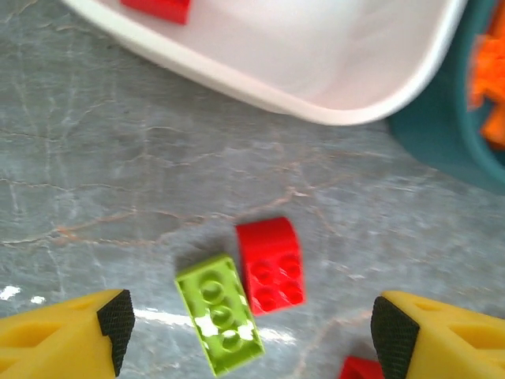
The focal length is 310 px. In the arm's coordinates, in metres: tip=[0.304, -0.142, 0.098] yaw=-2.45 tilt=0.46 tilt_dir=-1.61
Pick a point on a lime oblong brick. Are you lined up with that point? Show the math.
Lime oblong brick: at (209, 287)
Where the gripper would land: (205, 236)
Offset right in the picture ≈ -0.001 m
Offset up in the picture ≈ -0.026 m
Picture right, in the arm's axes = (cos(yaw), sin(yaw)) = (cos(-2.45), sin(-2.45)) = (-0.770, -0.638)
Picture up, in the arm's axes = (-sin(yaw), cos(yaw)) = (0.638, -0.770)
Move = offset right × picture right + offset up × picture up = -0.001 × (-0.770, -0.638) + (-0.026) × (0.638, -0.770) = (-0.016, 0.021) m
Goal = tip + move = (0.304, -0.142) + (-0.016, 0.021) = (0.288, -0.121) m
Length of the move = √((-0.016)² + 0.021²) = 0.026 m
Lined up (within 0.02 m)? 0.026 ≥ 0.02, so no
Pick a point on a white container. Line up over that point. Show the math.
White container: at (332, 62)
Where the gripper would land: (205, 236)
Offset right in the picture ≈ 0.075 m
Offset up in the picture ≈ 0.097 m
Picture right, in the arm's axes = (cos(yaw), sin(yaw)) = (cos(-2.45), sin(-2.45)) = (-0.770, -0.638)
Picture up, in the arm's axes = (-sin(yaw), cos(yaw)) = (0.638, -0.770)
Move = offset right × picture right + offset up × picture up = 0.075 × (-0.770, -0.638) + 0.097 × (0.638, -0.770) = (0.004, -0.123) m
Goal = tip + move = (0.304, -0.142) + (0.004, -0.123) = (0.308, -0.265) m
Length of the move = √(0.004² + (-0.123)²) = 0.123 m
Lined up before the move (within 0.02 m)? 0.123 ≥ 0.02, so no
